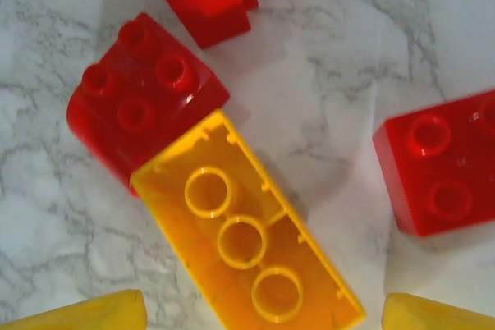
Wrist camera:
### To line the gripper up with the red lego at (451,157) along the image's horizontal axis, should it move left or right? Format: JSON
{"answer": "right"}

### Please state how far the long yellow plastic brick at (281,300) has to travel left/right, up/down and forward/back, in directions relative to the camera, to get to the red lego at (451,157). Use cm. Count right and down and forward as positive. Format: JSON
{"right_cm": 4.0, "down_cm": -3.6, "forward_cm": -0.5}

